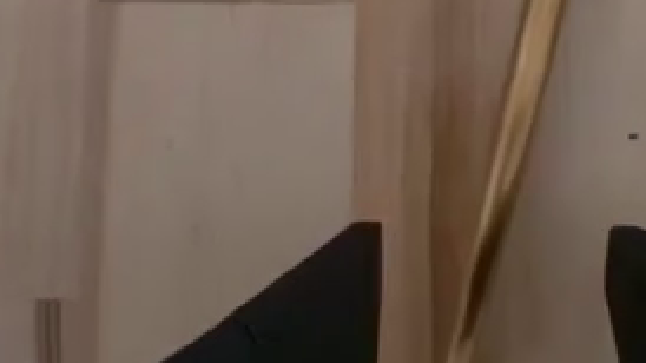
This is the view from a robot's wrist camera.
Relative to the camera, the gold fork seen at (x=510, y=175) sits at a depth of 12.5 centimetres.
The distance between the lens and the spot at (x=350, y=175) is 13.0 centimetres.
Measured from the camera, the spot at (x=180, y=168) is 13.5 centimetres away.
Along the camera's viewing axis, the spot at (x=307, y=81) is 13.1 centimetres out.
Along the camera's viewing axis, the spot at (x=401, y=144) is 12.9 centimetres out.
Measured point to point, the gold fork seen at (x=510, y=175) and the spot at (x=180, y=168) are 5.6 centimetres apart.
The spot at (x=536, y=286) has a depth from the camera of 12.5 centimetres.
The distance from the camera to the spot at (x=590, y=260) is 12.3 centimetres.
